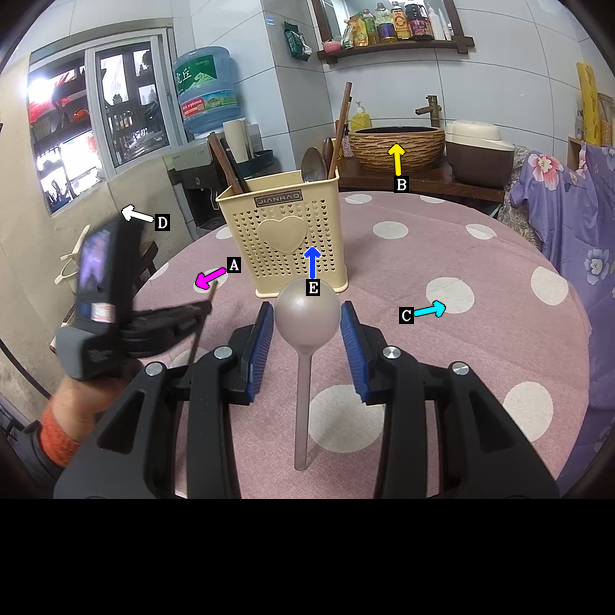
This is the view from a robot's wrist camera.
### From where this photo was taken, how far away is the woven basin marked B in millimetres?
Roughly 666 millimeters

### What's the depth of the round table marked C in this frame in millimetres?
Roughly 247 millimeters

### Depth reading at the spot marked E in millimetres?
Roughly 282 millimeters

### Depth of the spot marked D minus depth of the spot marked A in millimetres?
Roughly 393 millimeters

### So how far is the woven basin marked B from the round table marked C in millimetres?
Roughly 591 millimeters

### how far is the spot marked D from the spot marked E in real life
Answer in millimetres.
Roughly 948 millimeters

